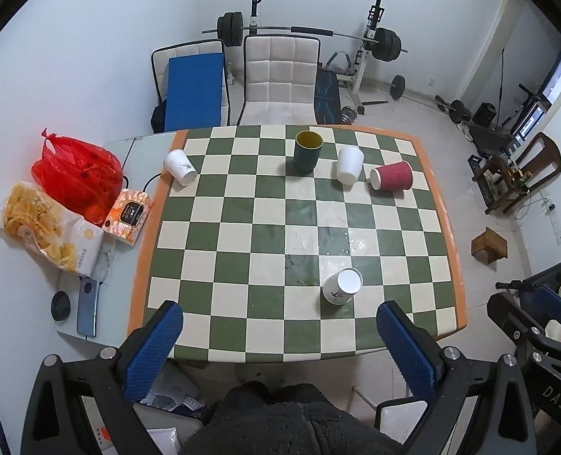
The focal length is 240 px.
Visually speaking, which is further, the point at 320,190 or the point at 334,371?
the point at 334,371

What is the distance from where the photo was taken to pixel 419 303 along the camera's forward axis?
503mm

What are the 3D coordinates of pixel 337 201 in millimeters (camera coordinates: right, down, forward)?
(151, -70, 616)

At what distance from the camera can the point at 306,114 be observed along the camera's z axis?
121.8cm

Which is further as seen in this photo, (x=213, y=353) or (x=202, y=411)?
(x=202, y=411)

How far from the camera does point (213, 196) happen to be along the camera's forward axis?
1.974 ft

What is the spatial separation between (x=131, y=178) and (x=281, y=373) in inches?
41.45

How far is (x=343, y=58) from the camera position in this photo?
1.905 meters

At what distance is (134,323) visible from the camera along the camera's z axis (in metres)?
0.443

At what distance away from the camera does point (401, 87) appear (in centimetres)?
201.9

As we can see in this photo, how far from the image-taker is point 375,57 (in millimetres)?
1568

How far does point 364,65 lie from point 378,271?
2099 mm

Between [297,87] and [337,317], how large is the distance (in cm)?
120.5

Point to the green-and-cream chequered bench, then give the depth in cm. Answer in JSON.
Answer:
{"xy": [238, 217], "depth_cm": 57.8}

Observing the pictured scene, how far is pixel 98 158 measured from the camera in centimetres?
50.6

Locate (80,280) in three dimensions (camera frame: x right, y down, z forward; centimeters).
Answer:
(-53.5, 14.0, 46.2)

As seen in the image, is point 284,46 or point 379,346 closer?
point 379,346

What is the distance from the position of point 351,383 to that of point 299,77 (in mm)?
1657
